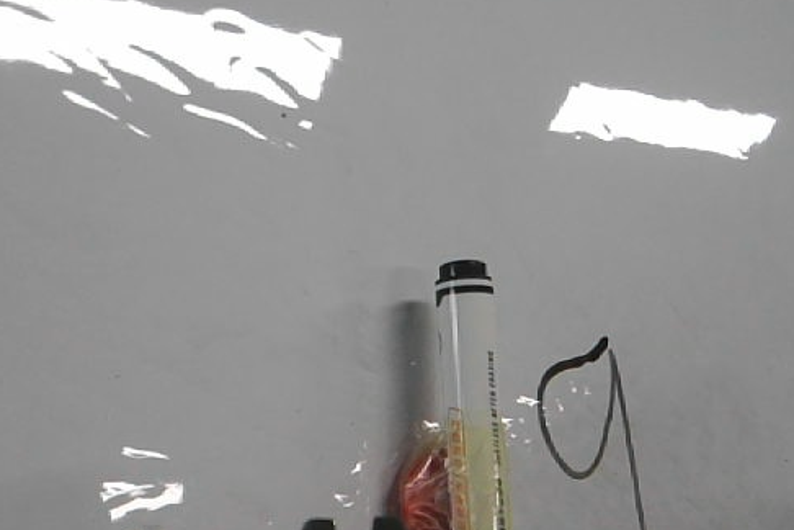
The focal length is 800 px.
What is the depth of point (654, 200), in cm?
29.3
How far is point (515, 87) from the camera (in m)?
0.261
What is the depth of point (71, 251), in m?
0.184
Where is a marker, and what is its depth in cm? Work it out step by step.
Position in the image: (477, 463)
Edges: (448, 469), (507, 465)
Size in the image = sqrt((507 - 448)**2 + (469 - 465)**2) = 59 px
True size ~ 1.6 cm
Depth = focal length * true size / size in the image = 800 * 1.6 / 59 = 21.7 cm
